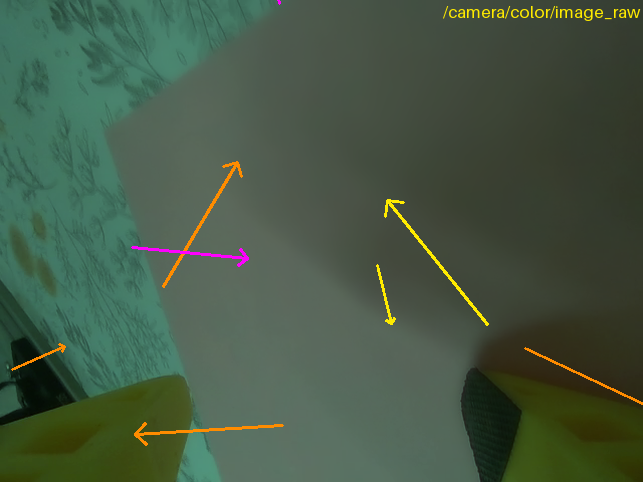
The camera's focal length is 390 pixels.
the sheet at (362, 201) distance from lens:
4.1 inches.
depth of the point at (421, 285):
3.9 inches.
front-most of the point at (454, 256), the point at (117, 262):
The point at (454, 256).
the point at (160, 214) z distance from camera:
6.4 inches.
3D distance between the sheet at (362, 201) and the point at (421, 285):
1.0 inches.
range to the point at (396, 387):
4.5 inches.
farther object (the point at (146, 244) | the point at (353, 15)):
The point at (146, 244).
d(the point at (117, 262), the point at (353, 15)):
6.6 inches.
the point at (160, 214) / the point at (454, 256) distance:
4.8 inches.
